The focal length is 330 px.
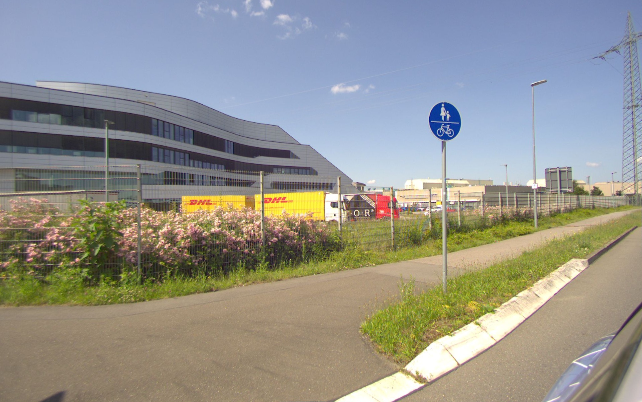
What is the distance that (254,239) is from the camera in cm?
737

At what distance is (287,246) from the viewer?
771 centimetres

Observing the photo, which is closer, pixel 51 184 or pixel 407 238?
pixel 51 184

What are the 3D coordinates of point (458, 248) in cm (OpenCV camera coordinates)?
(482, 166, 1128)

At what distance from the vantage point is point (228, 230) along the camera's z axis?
6893mm

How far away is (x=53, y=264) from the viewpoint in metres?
5.75

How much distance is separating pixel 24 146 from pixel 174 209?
164 feet

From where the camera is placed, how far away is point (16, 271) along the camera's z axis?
17.3 feet

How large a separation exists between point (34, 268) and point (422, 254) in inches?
357

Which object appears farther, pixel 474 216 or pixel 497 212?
pixel 497 212

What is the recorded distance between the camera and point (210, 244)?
260 inches

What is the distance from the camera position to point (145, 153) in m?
52.3

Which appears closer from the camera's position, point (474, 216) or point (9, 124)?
point (474, 216)

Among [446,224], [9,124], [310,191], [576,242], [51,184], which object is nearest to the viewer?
[51,184]

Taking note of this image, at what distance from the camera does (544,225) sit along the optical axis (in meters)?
18.6

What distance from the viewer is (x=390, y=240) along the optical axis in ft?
35.3

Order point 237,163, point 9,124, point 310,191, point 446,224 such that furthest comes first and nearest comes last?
point 237,163, point 9,124, point 310,191, point 446,224

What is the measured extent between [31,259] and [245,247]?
11.9ft

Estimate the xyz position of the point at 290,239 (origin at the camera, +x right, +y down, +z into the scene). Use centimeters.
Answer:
(-64, 97, 797)

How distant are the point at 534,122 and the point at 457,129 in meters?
17.1

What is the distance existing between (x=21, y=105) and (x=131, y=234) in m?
52.5

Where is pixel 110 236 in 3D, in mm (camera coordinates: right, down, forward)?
(-3496, 647, 5636)

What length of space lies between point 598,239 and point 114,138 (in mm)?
55483
